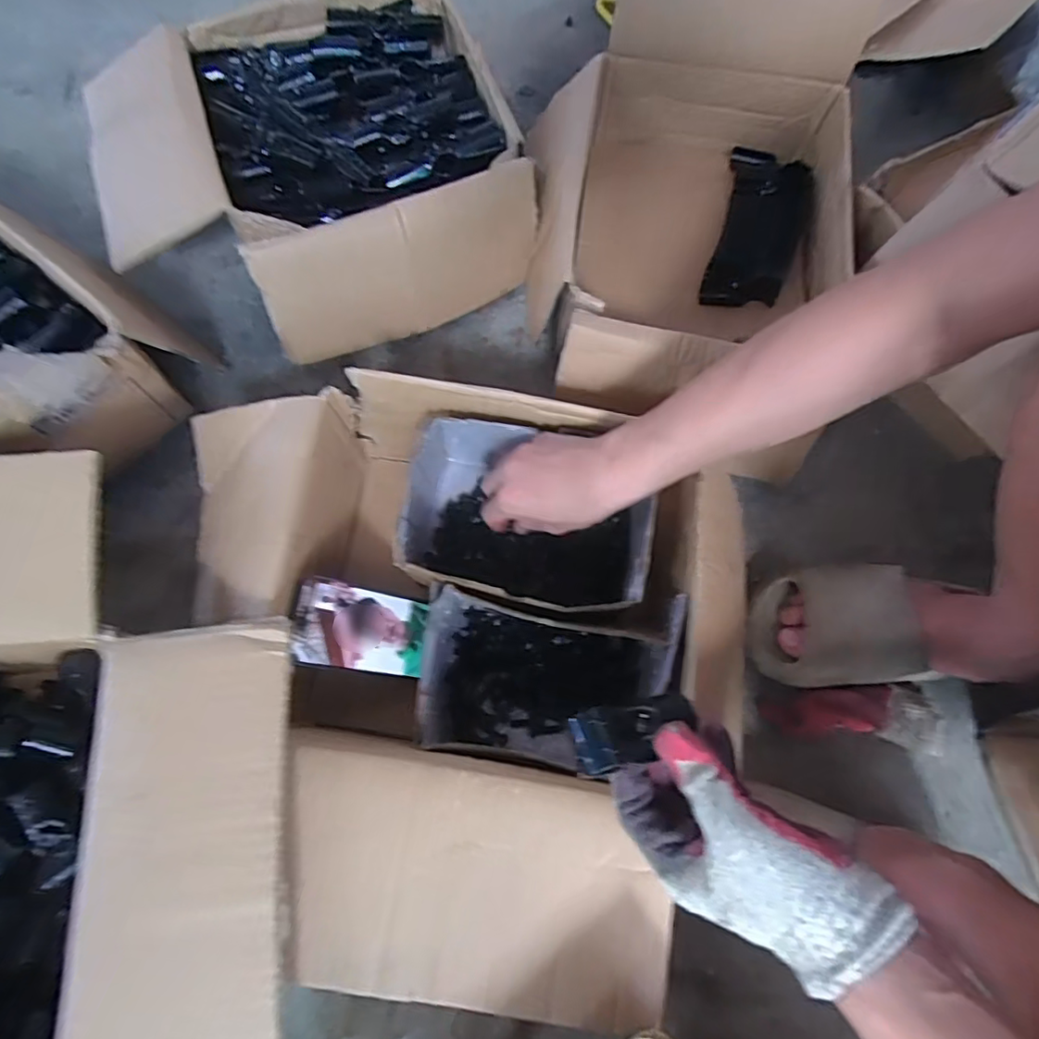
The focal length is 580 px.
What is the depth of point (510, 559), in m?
0.478
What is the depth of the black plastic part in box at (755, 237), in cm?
64.9
